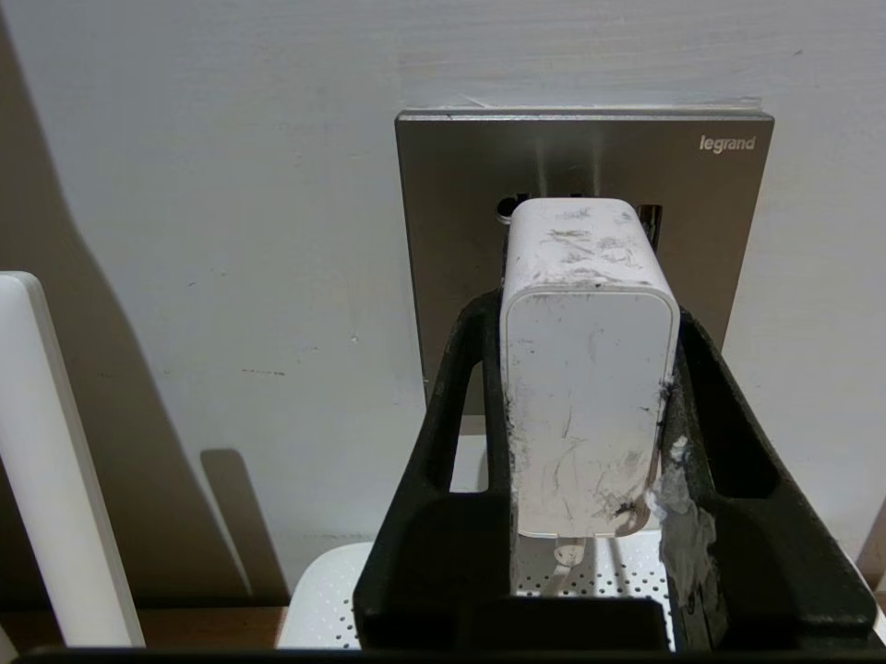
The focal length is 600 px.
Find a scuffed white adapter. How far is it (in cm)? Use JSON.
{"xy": [589, 378], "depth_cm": 11.2}
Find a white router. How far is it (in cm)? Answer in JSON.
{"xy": [330, 599], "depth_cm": 21.7}
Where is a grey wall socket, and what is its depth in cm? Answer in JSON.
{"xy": [718, 212], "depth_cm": 15.2}
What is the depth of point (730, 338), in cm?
18.5
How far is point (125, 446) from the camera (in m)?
0.209
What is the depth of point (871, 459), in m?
0.220
